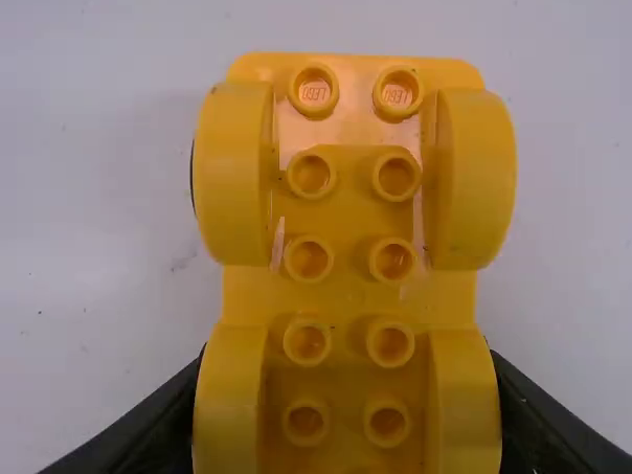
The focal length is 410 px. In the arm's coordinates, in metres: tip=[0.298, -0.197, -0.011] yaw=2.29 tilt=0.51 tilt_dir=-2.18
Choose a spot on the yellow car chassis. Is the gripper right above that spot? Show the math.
Yellow car chassis: at (351, 307)
Spot straight below the gripper: (345, 375)
Offset right in the picture ≈ 0.003 m
Offset up in the picture ≈ 0.017 m
Picture right, in the arm's axes = (cos(yaw), sin(yaw)) = (cos(2.29), sin(2.29)) = (-0.659, 0.752)
Picture up, in the arm's axes = (-sin(yaw), cos(yaw)) = (-0.752, -0.659)
Move = offset right * picture right + offset up * picture up = 0.003 * (-0.659, 0.752) + 0.017 * (-0.752, -0.659) = (-0.015, -0.009) m
Target = tip + move = (0.298, -0.197) + (-0.015, -0.009) = (0.283, -0.206) m
Length of the move = sqrt((-0.015)^2 + (-0.009)^2) = 0.017 m
Lined up (within 0.02 m)? 0.017 < 0.02, so yes
